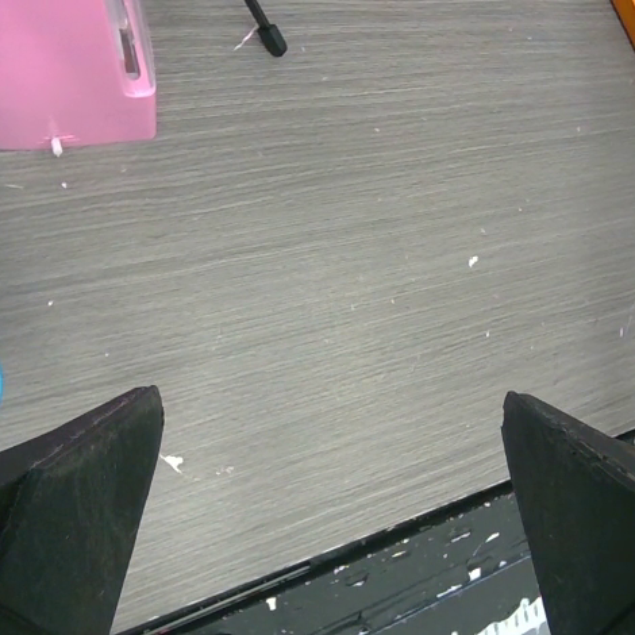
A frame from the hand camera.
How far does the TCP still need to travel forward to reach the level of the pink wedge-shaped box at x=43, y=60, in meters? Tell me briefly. The pink wedge-shaped box: 0.177 meters.
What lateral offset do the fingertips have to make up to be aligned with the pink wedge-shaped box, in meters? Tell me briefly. Just about 0.129 meters left.
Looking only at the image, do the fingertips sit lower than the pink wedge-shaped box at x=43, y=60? Yes.
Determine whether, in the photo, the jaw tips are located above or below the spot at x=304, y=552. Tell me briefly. In the photo, the jaw tips are above the spot at x=304, y=552.
